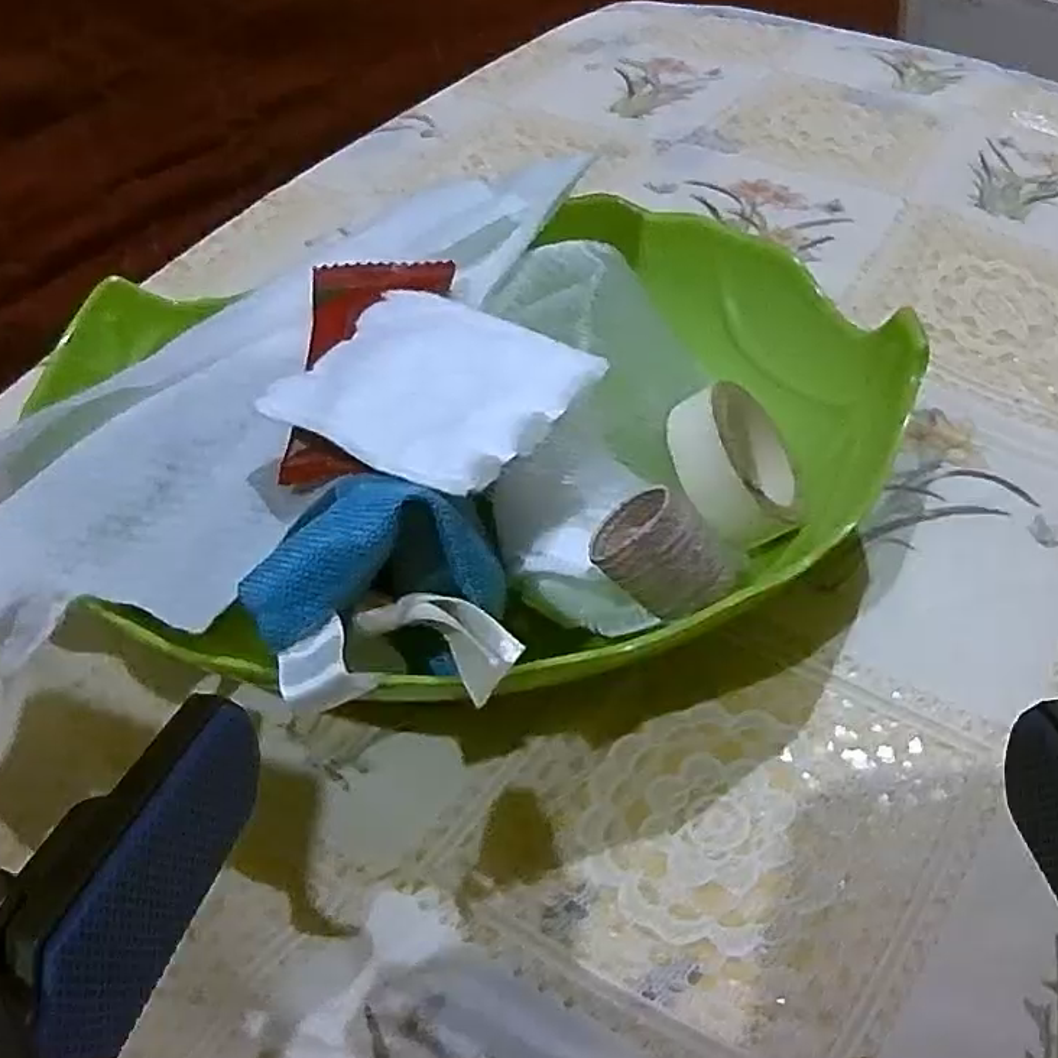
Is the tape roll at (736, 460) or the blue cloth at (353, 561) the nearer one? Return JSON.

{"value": "blue cloth"}

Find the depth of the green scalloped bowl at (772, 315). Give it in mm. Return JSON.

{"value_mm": 241}

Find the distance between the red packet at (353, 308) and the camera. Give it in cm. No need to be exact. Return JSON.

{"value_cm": 21}

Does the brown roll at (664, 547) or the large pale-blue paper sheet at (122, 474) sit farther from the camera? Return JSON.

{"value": "large pale-blue paper sheet"}

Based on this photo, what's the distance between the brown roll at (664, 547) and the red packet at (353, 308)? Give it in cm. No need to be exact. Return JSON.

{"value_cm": 10}

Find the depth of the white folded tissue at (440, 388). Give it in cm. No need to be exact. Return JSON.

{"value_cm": 17}

